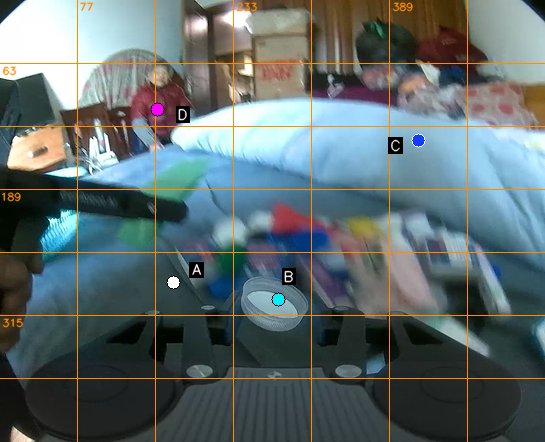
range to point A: 27 cm
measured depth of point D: 157 cm
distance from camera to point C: 42 cm
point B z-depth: 13 cm
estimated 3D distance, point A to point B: 18 cm
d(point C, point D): 180 cm
